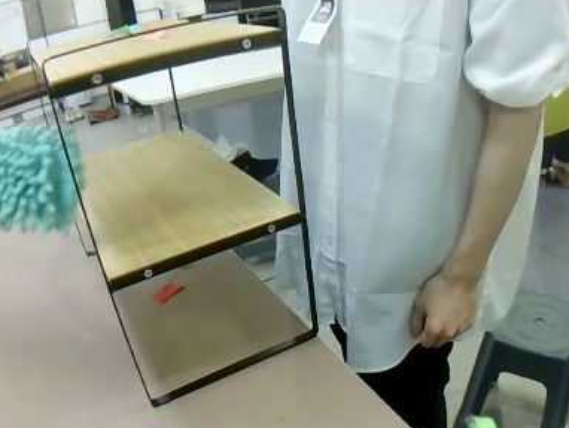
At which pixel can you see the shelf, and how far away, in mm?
[177, 196], 612 mm

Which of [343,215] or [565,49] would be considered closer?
[565,49]

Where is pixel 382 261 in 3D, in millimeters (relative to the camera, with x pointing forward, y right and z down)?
(695, 128, 61)

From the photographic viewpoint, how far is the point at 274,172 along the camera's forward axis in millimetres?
2408

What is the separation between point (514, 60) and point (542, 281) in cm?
170.6

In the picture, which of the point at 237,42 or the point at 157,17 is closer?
the point at 237,42

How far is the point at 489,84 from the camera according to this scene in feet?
1.82

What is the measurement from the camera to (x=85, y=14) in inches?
242.91

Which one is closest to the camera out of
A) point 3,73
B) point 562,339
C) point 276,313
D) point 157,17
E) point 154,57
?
point 154,57

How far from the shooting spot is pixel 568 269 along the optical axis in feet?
6.68

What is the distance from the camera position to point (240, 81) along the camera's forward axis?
1945 millimetres

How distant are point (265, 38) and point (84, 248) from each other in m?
0.57

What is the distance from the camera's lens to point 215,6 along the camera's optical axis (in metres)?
7.23

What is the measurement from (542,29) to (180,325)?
55.3cm

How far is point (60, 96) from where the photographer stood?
1.273ft

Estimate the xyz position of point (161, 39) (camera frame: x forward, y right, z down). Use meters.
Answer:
(0.474, -0.113, -0.163)

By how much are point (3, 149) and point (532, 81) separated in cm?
55.9

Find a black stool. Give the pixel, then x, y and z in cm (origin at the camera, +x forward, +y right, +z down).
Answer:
[536, 343], at (114.9, 60.0, 29.5)

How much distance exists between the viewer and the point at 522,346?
1.15 meters
